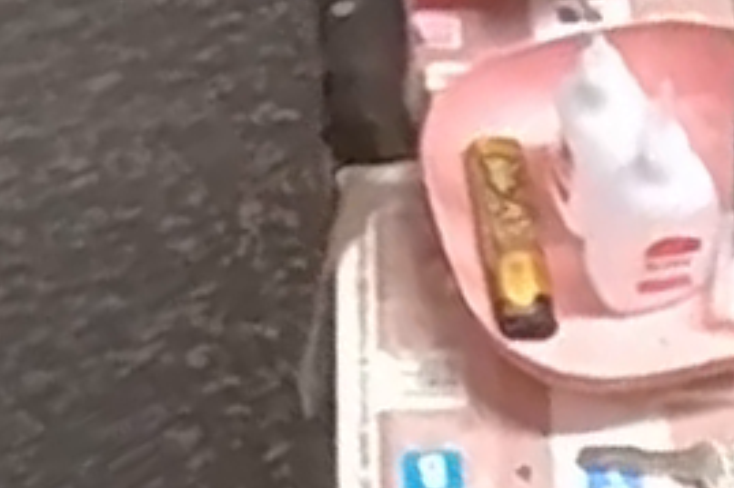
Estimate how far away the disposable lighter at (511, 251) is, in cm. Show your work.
Edges: (490, 137), (529, 341)
True size ≈ 7.2 cm
Apparent size = √((529 − 490)² + (341 − 137)²) = 208 px
Focal length ≈ 1790 px
Distance from the camera = focal length × true size / apparent size = 1790 × 7.2 / 208 = 62.0 cm
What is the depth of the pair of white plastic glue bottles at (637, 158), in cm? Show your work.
Edges: (590, 37), (691, 296)
True size ≈ 9.3 cm
Apparent size = √((691 − 590)² + (296 − 37)²) = 278 px
Distance from the camera = focal length × true size / apparent size = 1790 × 9.3 / 278 = 59.9 cm
